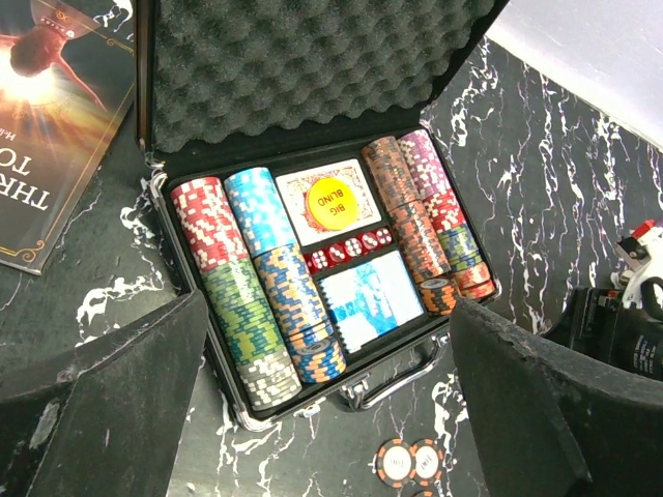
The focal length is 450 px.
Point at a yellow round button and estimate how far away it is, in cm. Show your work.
Position in the image: (332, 202)
Edge pixels: (315, 182), (348, 224)
Size in the image = √((348 − 315)² + (224 − 182)²) = 53 px
Actual size ≈ 4.8 cm
Distance = focal length × actual size / size in the image = 450 × 4.8 / 53 = 40.8 cm
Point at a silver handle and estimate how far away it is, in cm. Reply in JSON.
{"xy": [363, 398], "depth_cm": 38.6}
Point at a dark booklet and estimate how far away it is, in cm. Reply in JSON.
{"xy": [18, 66], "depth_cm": 33.2}
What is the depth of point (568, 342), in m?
0.432
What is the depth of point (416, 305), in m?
0.420
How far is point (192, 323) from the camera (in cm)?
13.6
